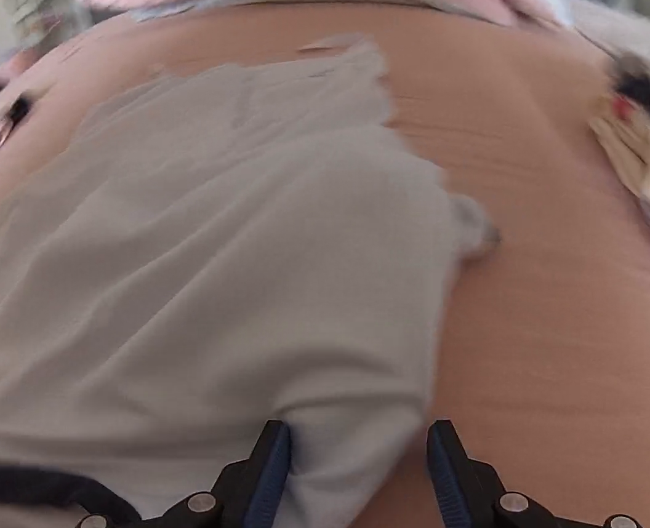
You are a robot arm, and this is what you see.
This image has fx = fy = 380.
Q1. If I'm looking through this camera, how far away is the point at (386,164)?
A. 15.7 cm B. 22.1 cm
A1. A

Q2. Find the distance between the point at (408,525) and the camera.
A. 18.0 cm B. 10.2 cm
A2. B

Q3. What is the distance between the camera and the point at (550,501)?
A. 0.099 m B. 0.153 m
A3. A

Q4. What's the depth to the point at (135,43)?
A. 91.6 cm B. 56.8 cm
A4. B

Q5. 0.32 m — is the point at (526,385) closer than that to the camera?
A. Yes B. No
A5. A

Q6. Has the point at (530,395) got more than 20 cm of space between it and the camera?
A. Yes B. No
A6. B

